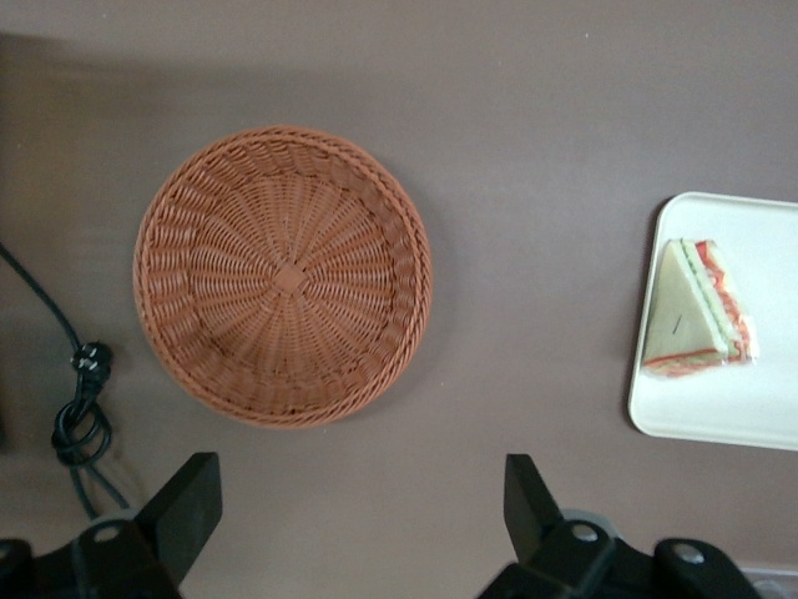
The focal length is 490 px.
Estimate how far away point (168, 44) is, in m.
0.50
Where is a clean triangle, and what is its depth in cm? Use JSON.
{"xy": [693, 313], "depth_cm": 45.8}
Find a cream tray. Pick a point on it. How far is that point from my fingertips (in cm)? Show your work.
Where the fingertips would meet: pixel (366, 461), depth ≈ 16.3 cm
Cream tray: pixel (712, 418), depth ≈ 53.7 cm
Ahead = object depth - fingertip depth = 53.7 - 16.3 = 37.4 cm
Right of the fingertips ≈ 35.9 cm
Down from the fingertips ≈ 7.3 cm
Total distance = √(ahead² + right² + down²) = √(37.4² + 35.9² + 7.3²) = 52.4 cm
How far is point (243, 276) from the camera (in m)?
0.51
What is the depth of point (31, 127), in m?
0.51
